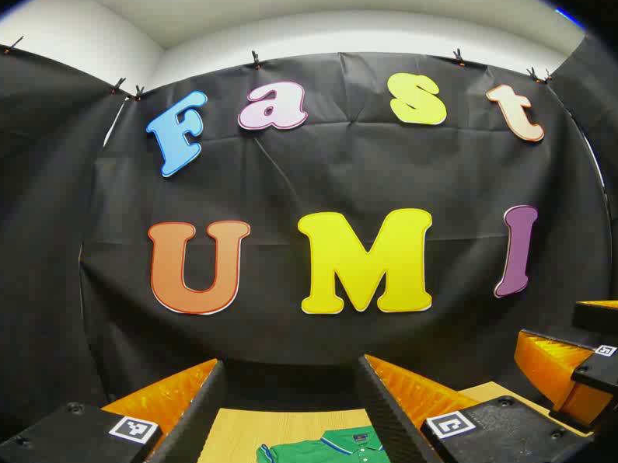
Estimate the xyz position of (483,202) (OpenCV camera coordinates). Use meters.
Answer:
(0.488, -0.101, 0.567)

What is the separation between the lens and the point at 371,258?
57.2 cm

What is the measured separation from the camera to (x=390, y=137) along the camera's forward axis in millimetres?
620

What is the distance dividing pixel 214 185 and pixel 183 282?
30.5 cm

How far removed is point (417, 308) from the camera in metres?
0.55

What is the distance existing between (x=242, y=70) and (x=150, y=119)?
1.283 ft

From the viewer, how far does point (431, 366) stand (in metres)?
0.54

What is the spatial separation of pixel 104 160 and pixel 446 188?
1092 millimetres

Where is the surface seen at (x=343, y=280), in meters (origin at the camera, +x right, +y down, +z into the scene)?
(0.080, 0.127, 0.563)

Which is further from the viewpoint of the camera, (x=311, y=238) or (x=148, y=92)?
(x=148, y=92)

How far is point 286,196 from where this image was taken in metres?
0.61

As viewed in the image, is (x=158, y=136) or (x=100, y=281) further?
(x=158, y=136)

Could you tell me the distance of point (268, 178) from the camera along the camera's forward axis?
24.66 inches

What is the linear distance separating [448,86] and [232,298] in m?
1.03

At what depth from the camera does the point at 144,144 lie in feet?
2.18

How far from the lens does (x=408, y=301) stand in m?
0.55

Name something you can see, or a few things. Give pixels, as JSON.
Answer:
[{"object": "wooden table", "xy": [232, 447]}]
